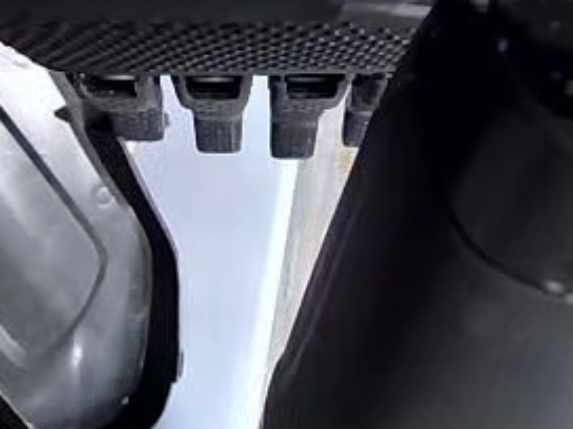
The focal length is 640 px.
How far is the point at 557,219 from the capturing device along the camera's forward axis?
0.057m

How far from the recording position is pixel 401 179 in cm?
6.5

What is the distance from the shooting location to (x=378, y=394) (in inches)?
2.75

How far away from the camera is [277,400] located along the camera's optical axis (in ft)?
0.280

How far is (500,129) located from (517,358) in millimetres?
23

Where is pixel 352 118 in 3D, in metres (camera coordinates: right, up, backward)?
(0.017, 0.023, -0.158)

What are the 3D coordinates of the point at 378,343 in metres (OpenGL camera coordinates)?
(0.010, -0.014, -0.068)

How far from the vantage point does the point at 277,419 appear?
3.36 inches

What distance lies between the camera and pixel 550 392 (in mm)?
65

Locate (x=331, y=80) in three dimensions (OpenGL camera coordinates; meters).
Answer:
(0.010, 0.028, -0.133)

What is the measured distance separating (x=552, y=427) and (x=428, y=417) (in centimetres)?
1.2

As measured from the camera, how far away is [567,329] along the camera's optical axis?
0.061 m

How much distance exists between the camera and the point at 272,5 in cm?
6.2

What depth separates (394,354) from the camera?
67 mm
